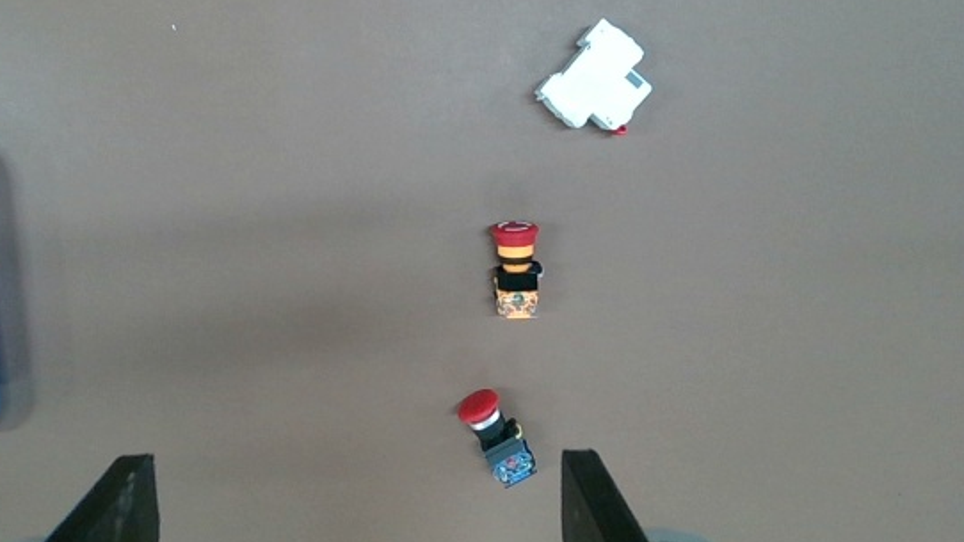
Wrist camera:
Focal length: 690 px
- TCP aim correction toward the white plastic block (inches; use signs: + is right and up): [+7, +4]
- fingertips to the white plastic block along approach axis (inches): 15
